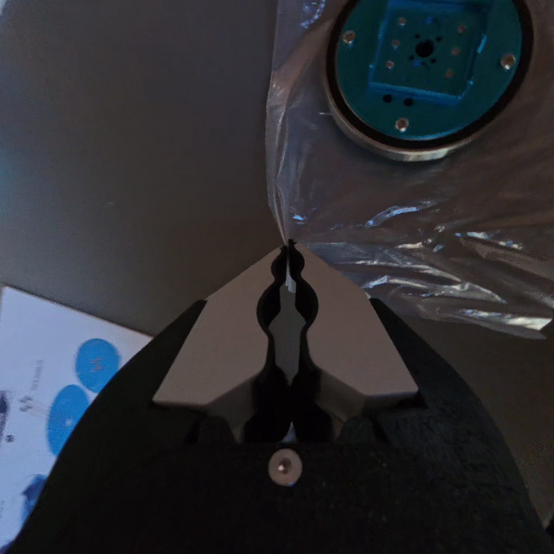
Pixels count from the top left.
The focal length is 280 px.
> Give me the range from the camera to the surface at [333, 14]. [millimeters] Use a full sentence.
Seen from the camera, the surface at [333, 14] lies at a depth of 152 millimeters.
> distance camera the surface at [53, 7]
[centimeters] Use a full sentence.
Relative to the camera, the surface at [53, 7] sits at a depth of 19.3 centimeters.
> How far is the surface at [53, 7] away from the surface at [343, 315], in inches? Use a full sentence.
As the crow flies, the surface at [53, 7] to the surface at [343, 315] is 10.9 inches.
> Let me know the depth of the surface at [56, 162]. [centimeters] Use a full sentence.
Seen from the camera, the surface at [56, 162] lies at a depth of 19.5 centimeters.
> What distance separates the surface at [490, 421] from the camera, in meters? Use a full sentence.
The range from the camera to the surface at [490, 421] is 0.059 meters.
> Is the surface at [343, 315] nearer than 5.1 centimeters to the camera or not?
No
